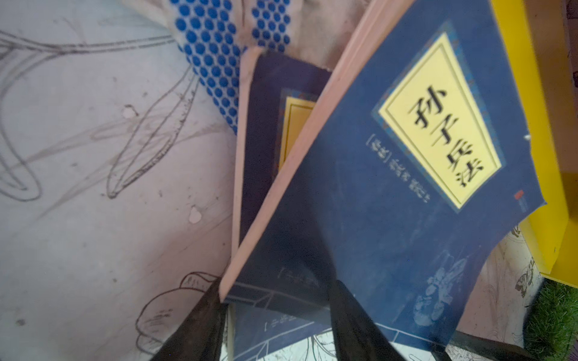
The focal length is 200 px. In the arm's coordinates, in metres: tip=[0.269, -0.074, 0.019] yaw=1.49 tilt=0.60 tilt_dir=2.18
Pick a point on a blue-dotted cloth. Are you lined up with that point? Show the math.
Blue-dotted cloth: pixel (207, 33)
Where the gripper would land if lowered straight down: (275, 293)
Gap right in the image ≈ -0.027 m
Gap up in the image ≈ 0.100 m
Image right, in the arm's axes = (cos(yaw), sin(yaw)) = (cos(1.49), sin(1.49)) = (0.081, 0.997)
Image up, in the arm's axes = (-sin(yaw), cos(yaw)) = (-0.997, 0.081)
Move = gap right × image right + gap up × image up = -0.027 × (0.081, 0.997) + 0.100 × (-0.997, 0.081) = (-0.102, -0.019) m
Target = tip + move = (0.269, -0.074) + (-0.102, -0.019) = (0.167, -0.093) m
Length of the move = √((-0.102)² + (-0.019)²) = 0.104 m
Lined up (within 0.02 m)? 0.104 ≥ 0.02, so no
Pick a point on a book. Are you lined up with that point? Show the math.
Book: pixel (404, 184)
Where the gripper would land if lowered straight down: (275, 293)
Gap right in the image ≈ 0.052 m
Gap up in the image ≈ 0.047 m
Image right, in the arm's axes = (cos(yaw), sin(yaw)) = (cos(1.49), sin(1.49)) = (0.081, 0.997)
Image up, in the arm's axes = (-sin(yaw), cos(yaw)) = (-0.997, 0.081)
Move = gap right × image right + gap up × image up = 0.052 × (0.081, 0.997) + 0.047 × (-0.997, 0.081) = (-0.043, 0.056) m
Target = tip + move = (0.269, -0.074) + (-0.043, 0.056) = (0.226, -0.018) m
Length of the move = √((-0.043)² + 0.056²) = 0.071 m
Lined up (within 0.02 m)? 0.071 ≥ 0.02, so no
